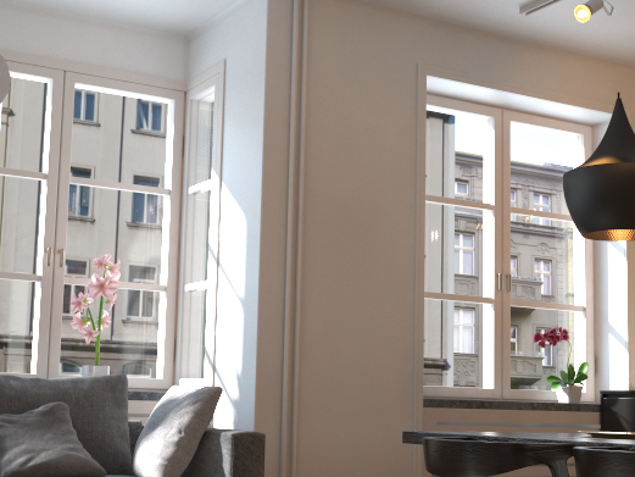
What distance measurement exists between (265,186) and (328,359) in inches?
34.8

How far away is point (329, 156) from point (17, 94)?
174ft

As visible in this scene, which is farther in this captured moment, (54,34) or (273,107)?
(54,34)

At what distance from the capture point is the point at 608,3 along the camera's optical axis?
198 inches

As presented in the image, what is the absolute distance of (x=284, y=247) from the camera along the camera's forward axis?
16.8 feet

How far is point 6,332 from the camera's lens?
2108 inches

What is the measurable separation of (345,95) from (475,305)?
2173 inches

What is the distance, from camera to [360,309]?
5300 millimetres

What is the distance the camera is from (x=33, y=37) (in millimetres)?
5605

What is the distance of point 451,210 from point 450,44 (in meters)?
49.3

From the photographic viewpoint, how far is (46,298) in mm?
5468

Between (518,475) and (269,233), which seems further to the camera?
(518,475)

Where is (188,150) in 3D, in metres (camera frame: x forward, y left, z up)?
(5.91, 0.71, 0.48)

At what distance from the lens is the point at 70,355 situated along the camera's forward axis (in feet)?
176

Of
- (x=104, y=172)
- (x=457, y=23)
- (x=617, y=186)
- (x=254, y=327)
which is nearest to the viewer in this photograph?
(x=617, y=186)

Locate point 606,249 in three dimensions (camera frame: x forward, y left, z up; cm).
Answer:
(640, -170, -7)

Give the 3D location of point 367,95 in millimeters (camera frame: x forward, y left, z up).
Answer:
(5474, -251, 720)

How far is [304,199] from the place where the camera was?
5.17 meters

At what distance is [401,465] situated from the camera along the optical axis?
5312 millimetres

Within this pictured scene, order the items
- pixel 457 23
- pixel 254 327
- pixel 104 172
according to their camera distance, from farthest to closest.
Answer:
1. pixel 104 172
2. pixel 457 23
3. pixel 254 327

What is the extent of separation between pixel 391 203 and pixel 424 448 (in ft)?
7.11

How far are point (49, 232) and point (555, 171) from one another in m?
59.2
